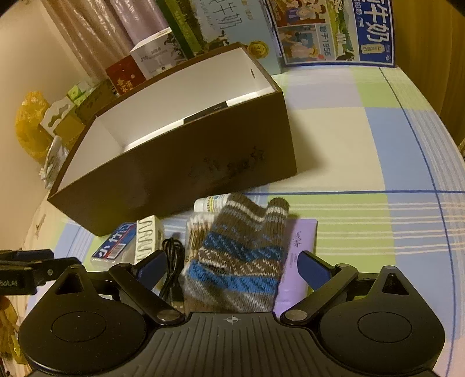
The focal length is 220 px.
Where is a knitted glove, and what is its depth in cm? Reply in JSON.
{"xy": [234, 273], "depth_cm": 18.5}
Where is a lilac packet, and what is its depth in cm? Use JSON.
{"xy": [301, 230], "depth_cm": 21.1}
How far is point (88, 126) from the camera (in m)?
0.36
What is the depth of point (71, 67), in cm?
121.9
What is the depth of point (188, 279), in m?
0.19
